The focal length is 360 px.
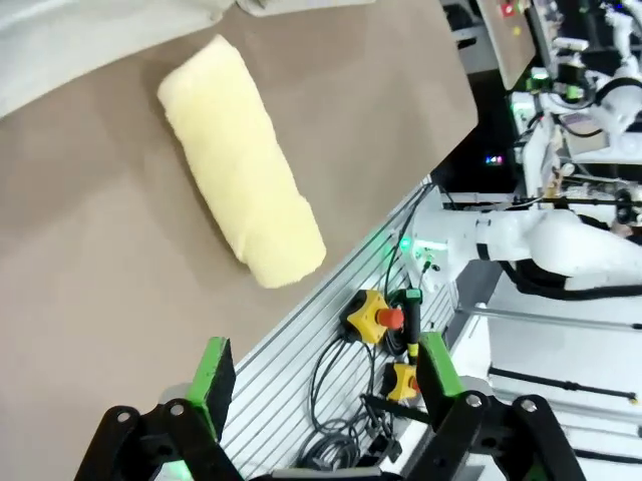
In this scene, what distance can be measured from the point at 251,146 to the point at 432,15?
634 mm

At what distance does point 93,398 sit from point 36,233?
146 mm

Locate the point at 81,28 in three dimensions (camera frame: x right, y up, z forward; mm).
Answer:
(-159, 145, 173)

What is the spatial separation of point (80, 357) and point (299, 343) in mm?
410

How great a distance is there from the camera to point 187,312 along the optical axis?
0.32m

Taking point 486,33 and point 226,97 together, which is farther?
point 486,33

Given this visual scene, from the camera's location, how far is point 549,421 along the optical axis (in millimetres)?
82

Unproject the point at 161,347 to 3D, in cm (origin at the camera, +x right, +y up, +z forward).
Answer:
(-14.4, -9.2, 30.0)

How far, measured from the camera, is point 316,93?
419 millimetres

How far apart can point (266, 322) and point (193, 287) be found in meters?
0.10

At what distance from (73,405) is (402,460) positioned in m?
0.84

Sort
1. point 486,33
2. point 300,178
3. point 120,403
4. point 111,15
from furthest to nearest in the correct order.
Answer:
point 486,33 → point 300,178 → point 120,403 → point 111,15

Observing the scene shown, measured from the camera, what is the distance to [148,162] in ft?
0.94

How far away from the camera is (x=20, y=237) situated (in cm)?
21.0

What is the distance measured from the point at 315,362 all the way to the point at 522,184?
59.61 inches

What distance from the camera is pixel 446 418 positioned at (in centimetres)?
9.0

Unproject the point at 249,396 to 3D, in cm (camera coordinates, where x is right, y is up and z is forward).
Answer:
(-11.3, -24.0, 53.9)

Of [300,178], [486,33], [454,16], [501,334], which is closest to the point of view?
[300,178]

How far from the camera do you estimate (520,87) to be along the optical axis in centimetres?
161.5

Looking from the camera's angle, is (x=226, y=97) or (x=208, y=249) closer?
(x=226, y=97)

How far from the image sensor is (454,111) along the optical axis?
705mm

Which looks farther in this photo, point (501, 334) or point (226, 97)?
point (501, 334)

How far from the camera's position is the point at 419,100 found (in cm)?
59.2
